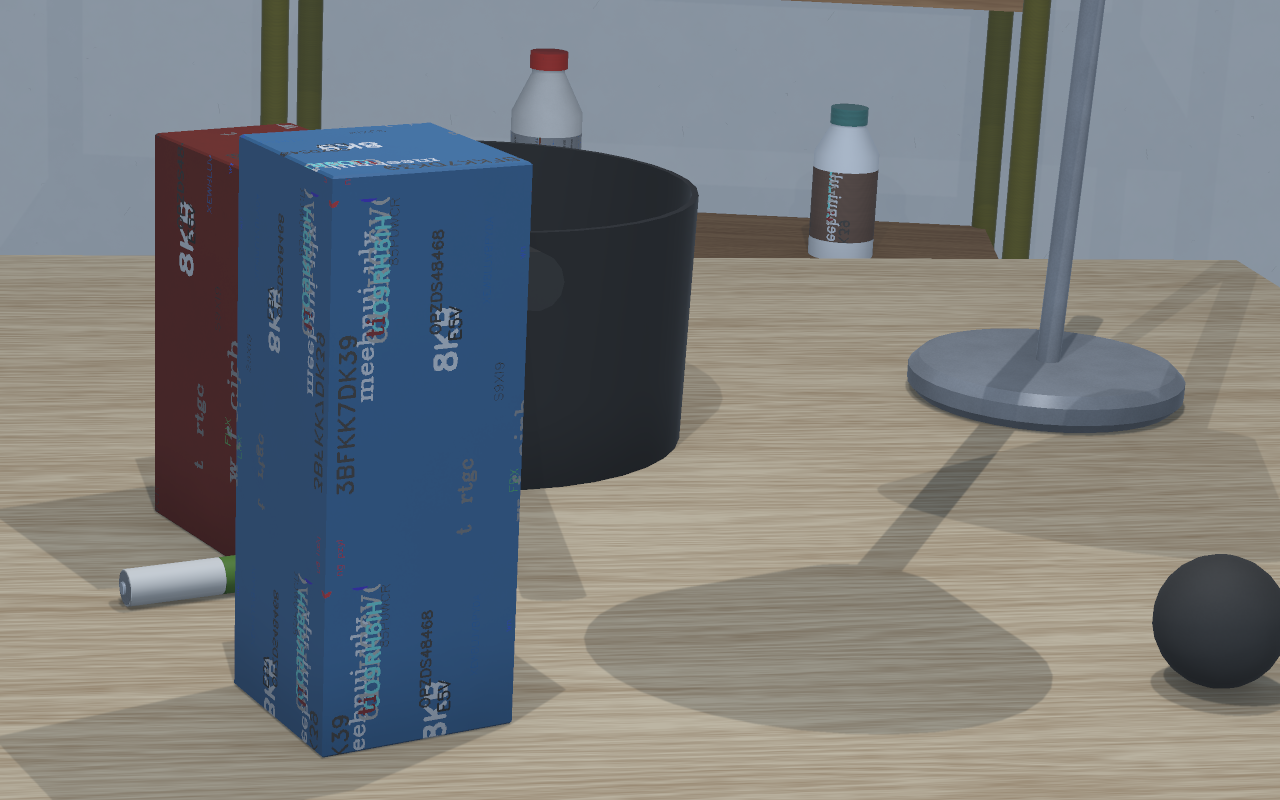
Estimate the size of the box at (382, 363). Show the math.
Real span ≈ 21.0 cm
Opposite edges: (378, 746), (386, 125)
Apparent span = √((386 − 378)² + (746 − 125)²) = 621 px
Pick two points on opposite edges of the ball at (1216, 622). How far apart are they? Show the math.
Real span ≈ 4.9 cm
Opposite edges: (1216, 554), (1216, 688)
Apparent span = 688 − 554 = 134 px
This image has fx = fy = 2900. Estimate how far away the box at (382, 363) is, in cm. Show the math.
Depth = focal length × real span / apparent span = 2900 × 21.0 / 621 = 98.1 cm
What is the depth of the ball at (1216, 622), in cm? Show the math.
Depth = focal length × real span / apparent span = 2900 × 4.9 / 134 = 106.0 cm
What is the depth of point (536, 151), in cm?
140.5
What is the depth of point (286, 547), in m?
0.974
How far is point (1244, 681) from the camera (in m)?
1.055
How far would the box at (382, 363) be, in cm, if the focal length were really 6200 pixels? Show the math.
Depth = focal length × real span / apparent span = 6200 × 21.0 / 621 = 209.7 cm
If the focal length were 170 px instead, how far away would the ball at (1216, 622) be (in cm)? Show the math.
Depth = focal length × real span / apparent span = 170 × 4.9 / 134 = 6.2 cm
